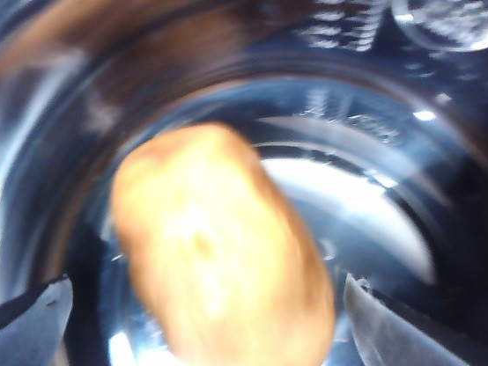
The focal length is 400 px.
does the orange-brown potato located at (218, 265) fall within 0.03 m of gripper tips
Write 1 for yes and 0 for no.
0
